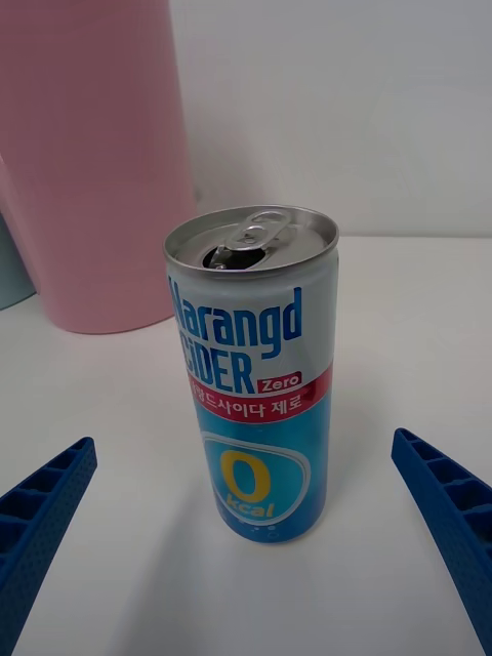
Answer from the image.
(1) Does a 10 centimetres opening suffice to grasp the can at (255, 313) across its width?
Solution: yes
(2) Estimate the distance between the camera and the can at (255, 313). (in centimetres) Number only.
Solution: 10.6
